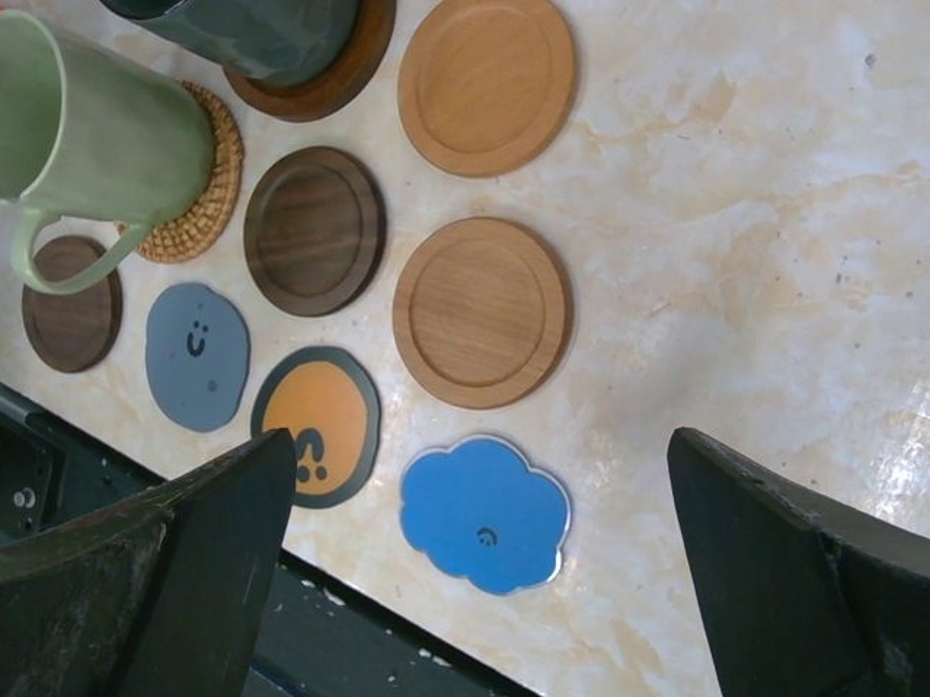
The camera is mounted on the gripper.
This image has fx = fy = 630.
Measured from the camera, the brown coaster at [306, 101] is 328 mm away.
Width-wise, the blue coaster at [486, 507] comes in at 87 mm.
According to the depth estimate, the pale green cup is 285 mm from the camera.
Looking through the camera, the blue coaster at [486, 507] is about 302 mm away.
